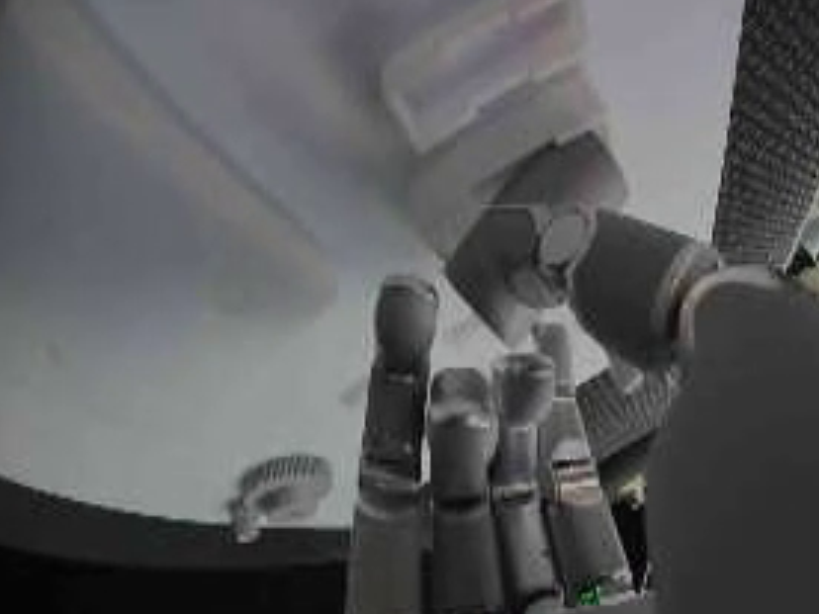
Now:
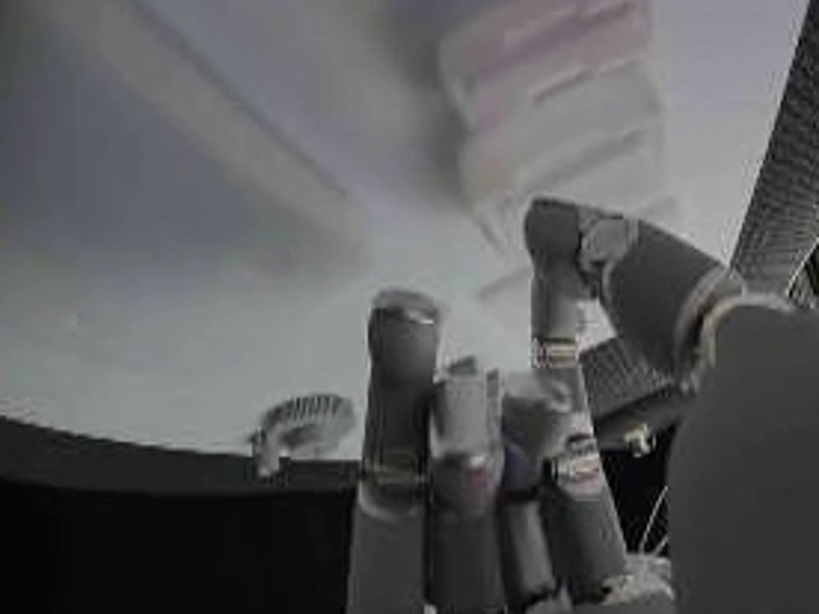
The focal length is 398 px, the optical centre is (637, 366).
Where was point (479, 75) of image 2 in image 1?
[422, 91]
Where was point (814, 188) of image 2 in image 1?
[778, 197]
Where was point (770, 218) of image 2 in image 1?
[737, 233]
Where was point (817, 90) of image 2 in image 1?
[767, 91]
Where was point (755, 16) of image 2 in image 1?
[693, 15]
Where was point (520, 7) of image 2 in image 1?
[459, 24]
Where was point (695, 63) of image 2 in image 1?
[639, 70]
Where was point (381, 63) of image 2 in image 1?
[329, 90]
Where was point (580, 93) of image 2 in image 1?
[526, 109]
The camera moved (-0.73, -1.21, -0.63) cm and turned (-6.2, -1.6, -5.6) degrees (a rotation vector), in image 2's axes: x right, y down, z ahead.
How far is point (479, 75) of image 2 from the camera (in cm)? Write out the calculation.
Match in image 1: (422, 91)
Lens distortion: too large to triangulate
Estimated depth ≈ 9.5 cm
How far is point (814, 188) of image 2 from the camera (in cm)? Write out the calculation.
Match in image 1: (778, 197)
Lens distortion: too large to triangulate
Estimated depth ≈ 26.2 cm
